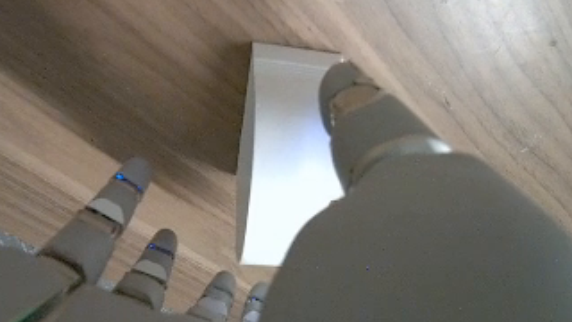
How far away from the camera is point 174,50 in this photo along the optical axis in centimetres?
20.4

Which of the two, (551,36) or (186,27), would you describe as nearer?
(186,27)

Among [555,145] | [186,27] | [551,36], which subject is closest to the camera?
[186,27]

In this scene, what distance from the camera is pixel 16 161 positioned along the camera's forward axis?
8.97 inches

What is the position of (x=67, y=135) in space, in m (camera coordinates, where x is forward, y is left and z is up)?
(0.223, 0.129, 0.014)

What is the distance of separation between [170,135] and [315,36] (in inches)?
3.65

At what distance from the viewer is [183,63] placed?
20.9 cm

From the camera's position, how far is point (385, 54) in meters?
0.220

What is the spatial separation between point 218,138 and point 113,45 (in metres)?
0.072

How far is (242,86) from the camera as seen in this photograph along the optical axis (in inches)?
8.65

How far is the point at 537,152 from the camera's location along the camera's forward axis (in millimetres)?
270

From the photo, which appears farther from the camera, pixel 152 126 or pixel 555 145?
pixel 555 145

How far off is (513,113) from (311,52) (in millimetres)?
123

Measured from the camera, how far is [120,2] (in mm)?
188

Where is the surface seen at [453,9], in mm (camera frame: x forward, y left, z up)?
(212, -74, 62)

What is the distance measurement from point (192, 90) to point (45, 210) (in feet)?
0.444

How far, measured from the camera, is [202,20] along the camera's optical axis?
19.8 cm

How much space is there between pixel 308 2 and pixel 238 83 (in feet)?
0.158

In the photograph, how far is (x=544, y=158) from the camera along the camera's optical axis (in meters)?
0.273

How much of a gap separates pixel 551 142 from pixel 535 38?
6.9cm

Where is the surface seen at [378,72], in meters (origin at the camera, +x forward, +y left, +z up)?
(0.226, -0.045, 0.040)

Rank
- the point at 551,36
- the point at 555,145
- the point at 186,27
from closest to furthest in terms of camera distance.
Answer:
the point at 186,27 < the point at 551,36 < the point at 555,145
